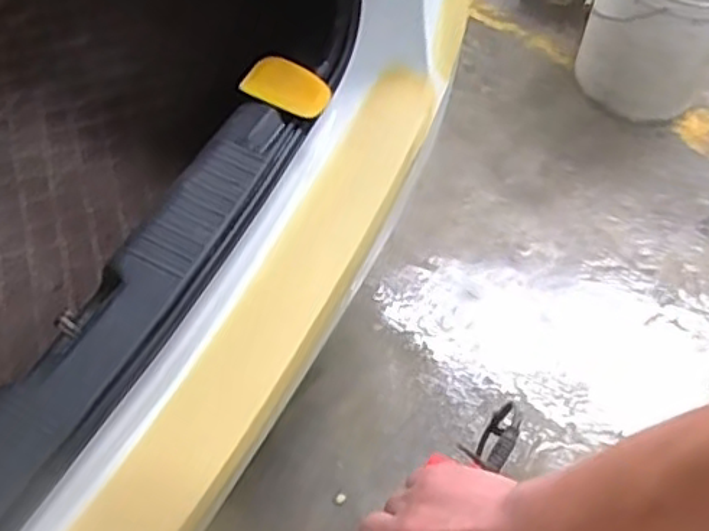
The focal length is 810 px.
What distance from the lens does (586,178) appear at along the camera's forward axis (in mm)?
1730

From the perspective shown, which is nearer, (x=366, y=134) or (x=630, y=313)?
(x=366, y=134)

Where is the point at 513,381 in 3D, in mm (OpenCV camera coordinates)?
(287, 210, 1474)

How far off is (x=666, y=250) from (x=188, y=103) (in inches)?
40.91

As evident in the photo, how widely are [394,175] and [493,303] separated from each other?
2.045ft

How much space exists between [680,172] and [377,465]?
92.7 cm

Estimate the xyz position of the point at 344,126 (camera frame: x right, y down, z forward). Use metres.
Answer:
(-0.012, -0.161, 0.938)

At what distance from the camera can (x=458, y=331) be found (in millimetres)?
1500

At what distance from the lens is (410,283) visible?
1.528 m

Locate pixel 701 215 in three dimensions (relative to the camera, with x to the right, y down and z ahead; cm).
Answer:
(71.7, -10.3, 168.9)

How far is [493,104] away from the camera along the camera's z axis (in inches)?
73.56

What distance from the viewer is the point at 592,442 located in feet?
4.720

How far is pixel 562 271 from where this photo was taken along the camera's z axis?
1.593 meters

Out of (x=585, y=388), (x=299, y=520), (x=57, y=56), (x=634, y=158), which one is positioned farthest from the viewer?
(x=634, y=158)

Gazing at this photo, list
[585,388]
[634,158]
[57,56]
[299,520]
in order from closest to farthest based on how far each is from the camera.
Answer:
[57,56]
[299,520]
[585,388]
[634,158]

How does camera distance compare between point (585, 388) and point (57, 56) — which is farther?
point (585, 388)

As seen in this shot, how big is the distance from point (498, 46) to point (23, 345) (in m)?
1.443

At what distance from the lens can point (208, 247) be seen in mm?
786

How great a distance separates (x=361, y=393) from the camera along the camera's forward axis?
1422 millimetres

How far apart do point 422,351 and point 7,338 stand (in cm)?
79.5

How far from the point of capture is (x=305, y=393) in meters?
1.390

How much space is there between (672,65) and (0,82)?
1305 millimetres

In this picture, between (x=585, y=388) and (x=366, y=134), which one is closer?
(x=366, y=134)
